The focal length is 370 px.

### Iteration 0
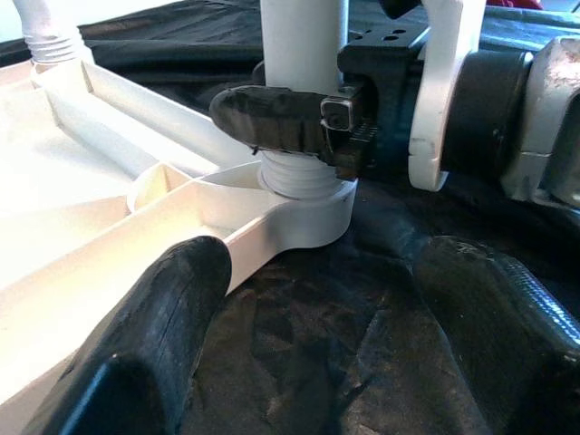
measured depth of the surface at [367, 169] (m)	0.16

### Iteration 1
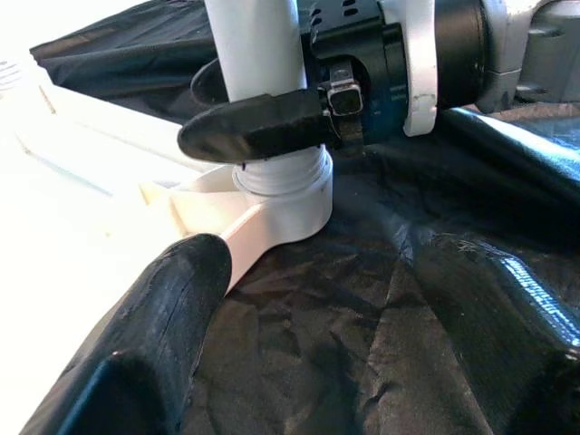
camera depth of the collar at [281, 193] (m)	0.19
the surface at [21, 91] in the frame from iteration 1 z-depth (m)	0.33
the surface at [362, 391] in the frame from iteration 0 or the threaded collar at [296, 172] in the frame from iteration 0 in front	surface at [362, 391] in the frame from iteration 0
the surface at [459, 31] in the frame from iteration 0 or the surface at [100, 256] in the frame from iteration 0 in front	surface at [459, 31] in the frame from iteration 0
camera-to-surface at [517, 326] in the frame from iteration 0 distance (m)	0.06
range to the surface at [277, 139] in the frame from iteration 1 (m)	0.15
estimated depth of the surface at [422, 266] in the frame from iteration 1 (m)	0.10
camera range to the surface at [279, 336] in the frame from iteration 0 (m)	0.17
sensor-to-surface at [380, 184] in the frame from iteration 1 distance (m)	0.23
